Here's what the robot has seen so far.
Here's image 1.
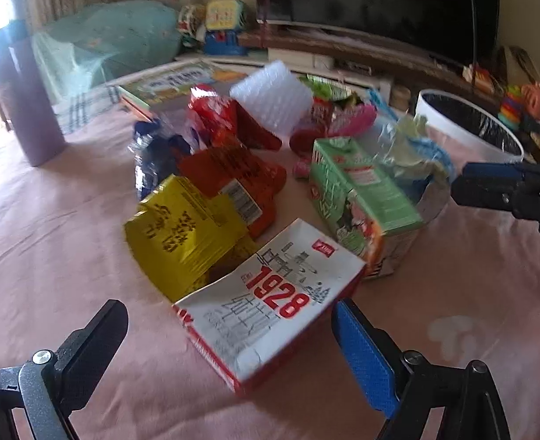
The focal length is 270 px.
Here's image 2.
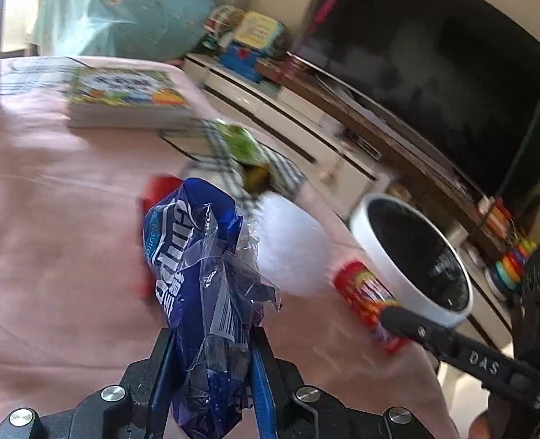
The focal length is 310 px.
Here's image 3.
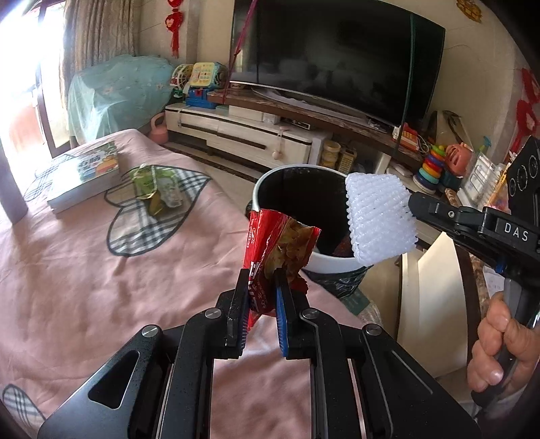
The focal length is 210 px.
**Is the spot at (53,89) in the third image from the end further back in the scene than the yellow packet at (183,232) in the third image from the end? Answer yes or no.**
yes

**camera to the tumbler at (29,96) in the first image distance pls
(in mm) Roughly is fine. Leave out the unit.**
197

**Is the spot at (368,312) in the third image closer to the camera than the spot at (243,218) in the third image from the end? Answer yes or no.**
no

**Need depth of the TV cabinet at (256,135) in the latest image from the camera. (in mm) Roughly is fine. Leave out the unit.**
1095

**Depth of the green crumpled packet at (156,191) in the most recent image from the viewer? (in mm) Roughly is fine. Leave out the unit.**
243

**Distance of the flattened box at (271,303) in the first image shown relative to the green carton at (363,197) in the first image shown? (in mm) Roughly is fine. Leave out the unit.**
73

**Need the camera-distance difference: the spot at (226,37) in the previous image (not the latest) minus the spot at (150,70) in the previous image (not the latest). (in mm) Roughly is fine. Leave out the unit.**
1010

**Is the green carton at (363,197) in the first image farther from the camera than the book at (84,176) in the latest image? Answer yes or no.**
no

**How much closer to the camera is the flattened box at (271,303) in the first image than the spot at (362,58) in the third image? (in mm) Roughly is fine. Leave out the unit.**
606

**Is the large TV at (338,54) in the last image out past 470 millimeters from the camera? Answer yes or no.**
yes

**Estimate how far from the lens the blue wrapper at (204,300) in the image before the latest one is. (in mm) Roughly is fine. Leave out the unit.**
100

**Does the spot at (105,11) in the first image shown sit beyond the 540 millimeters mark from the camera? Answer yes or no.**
yes

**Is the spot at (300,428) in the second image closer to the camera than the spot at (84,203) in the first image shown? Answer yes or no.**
yes

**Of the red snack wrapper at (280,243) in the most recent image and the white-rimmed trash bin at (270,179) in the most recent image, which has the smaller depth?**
red snack wrapper

